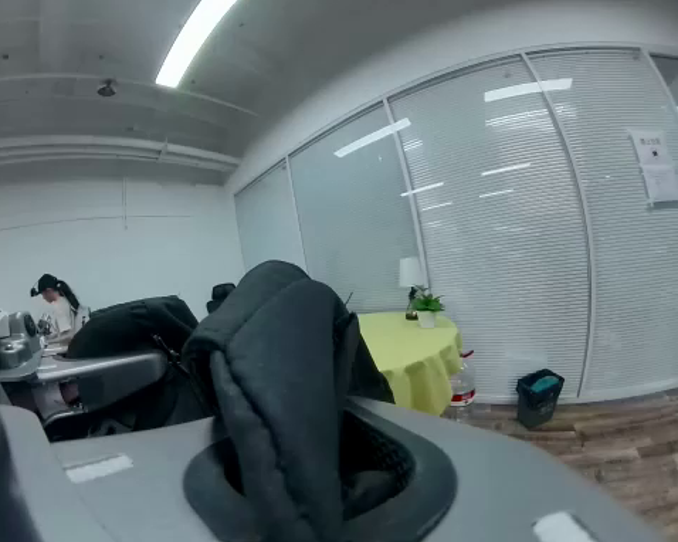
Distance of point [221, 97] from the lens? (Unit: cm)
211.4 centimetres
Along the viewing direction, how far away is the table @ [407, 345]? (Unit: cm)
90.9 centimetres
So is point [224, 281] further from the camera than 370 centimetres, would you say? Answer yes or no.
no
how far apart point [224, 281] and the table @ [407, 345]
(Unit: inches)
99.6 inches
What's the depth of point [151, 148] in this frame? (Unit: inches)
63.1 inches
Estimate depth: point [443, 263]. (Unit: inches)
56.3 inches
